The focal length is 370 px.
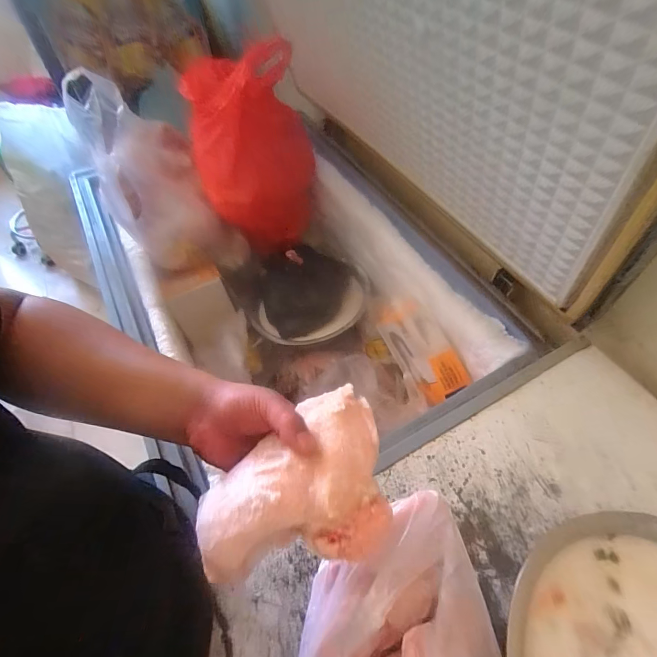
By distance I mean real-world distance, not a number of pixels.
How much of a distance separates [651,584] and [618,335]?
17.42 inches

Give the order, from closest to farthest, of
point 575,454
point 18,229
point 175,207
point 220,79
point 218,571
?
point 218,571 < point 575,454 < point 220,79 < point 175,207 < point 18,229

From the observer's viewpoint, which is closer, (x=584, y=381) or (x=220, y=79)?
(x=584, y=381)

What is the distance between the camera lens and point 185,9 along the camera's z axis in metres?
1.018

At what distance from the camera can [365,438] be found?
11.98 inches

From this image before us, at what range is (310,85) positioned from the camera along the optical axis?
2.984 feet

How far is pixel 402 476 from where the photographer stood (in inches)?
20.15

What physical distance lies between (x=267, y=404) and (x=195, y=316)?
2.529ft

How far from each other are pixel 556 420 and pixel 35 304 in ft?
2.260

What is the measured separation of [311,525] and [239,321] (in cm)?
84.0

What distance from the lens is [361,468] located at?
11.33 inches

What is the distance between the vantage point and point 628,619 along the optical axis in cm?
35.5

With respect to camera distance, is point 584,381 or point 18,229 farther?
point 18,229

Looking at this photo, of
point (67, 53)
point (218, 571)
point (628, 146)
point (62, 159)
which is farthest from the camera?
point (62, 159)

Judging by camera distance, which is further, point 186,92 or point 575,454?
point 186,92

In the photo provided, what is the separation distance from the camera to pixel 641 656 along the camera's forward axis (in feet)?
1.108

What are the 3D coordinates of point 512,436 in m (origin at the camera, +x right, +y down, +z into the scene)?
(0.275, 0.160, 0.546)

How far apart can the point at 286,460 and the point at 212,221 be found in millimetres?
826

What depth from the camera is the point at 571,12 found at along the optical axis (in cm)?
36.3

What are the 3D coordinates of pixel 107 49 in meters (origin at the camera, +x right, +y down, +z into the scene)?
(-0.613, -0.773, 1.012)

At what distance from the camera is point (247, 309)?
107.3 centimetres

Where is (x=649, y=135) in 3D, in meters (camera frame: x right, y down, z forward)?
(0.320, -0.192, 0.365)

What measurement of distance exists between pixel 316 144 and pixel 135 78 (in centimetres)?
54.1
